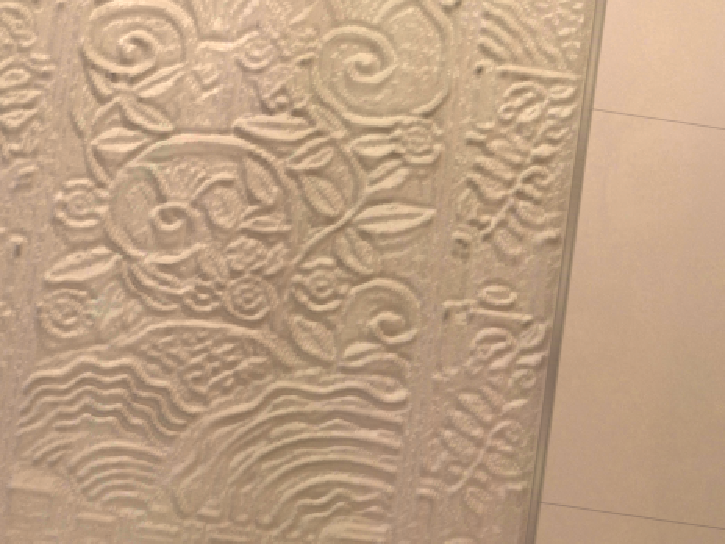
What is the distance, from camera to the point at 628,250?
2.25m

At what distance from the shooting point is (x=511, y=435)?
7.32 ft

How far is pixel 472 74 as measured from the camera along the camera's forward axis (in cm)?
229

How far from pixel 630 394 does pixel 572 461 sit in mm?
143

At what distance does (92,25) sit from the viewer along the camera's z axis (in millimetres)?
2261

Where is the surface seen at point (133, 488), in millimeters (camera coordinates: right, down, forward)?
(-364, 344, 2187)

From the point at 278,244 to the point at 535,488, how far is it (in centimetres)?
57

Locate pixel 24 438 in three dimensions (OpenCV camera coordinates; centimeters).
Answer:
(-54, 26, 219)

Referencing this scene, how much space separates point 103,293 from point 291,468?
1.35 feet

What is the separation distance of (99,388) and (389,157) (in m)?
0.60

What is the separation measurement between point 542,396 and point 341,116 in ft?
1.84

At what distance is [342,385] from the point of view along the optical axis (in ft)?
7.30

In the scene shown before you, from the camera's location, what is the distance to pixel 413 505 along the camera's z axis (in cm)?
221

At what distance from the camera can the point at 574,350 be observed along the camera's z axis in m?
2.22

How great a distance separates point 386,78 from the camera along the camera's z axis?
2277 millimetres

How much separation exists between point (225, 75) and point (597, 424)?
32.4 inches

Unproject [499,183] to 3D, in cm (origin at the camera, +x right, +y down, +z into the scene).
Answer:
(22, -14, 227)

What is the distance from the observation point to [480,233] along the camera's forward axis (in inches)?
89.1
